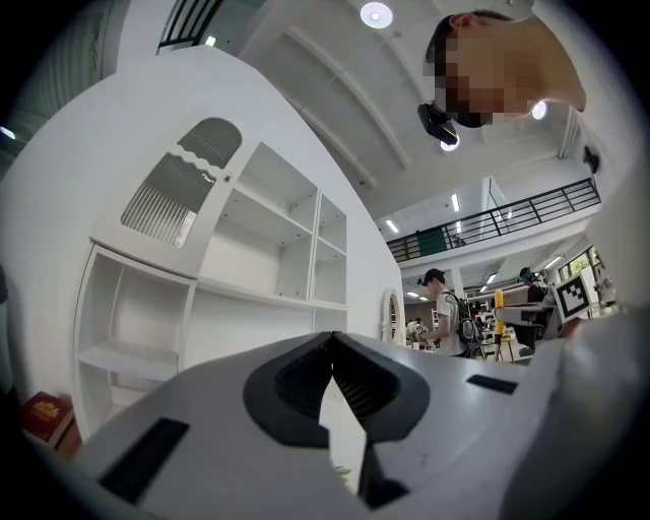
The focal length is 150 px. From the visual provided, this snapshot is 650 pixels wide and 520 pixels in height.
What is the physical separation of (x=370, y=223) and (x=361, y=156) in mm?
3891

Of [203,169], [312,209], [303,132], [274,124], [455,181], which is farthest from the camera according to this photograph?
[455,181]

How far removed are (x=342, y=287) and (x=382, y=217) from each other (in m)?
5.11

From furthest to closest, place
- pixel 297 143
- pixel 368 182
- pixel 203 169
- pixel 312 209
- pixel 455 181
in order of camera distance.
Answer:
pixel 368 182
pixel 455 181
pixel 297 143
pixel 312 209
pixel 203 169

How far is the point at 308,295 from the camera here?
0.61 meters

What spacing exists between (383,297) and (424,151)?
5220mm

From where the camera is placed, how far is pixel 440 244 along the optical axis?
3.57 metres

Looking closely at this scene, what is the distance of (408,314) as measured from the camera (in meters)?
6.07

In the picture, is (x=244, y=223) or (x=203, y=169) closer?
(x=203, y=169)

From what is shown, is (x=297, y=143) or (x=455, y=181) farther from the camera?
(x=455, y=181)

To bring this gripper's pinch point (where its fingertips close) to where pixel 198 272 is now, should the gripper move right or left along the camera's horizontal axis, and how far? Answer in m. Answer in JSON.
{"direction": "left", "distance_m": 0.332}

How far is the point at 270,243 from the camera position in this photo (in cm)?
78.3

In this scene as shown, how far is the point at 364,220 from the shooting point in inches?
72.36

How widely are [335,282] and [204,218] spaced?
28.00 inches

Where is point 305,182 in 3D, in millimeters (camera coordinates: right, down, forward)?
(-127, -418, 788)

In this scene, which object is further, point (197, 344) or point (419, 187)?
point (419, 187)

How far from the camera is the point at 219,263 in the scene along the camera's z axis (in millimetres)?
566

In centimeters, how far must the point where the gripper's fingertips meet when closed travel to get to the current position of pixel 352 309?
116.9

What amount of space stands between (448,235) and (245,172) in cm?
462.3

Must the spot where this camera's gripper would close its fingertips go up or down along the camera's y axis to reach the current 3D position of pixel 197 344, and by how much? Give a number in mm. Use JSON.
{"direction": "down", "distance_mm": 285}

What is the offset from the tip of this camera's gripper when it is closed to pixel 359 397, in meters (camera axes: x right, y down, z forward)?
(0.011, 0.034, -0.036)

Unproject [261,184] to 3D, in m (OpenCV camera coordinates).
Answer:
(-0.385, -0.425, 0.791)

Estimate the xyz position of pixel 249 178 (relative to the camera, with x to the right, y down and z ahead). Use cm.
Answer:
(-44.0, -44.4, 74.0)

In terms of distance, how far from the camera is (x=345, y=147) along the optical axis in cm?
427.7

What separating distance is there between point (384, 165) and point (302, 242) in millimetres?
5430

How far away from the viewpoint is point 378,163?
461.5 centimetres

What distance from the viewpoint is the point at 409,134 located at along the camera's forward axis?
3.61 metres
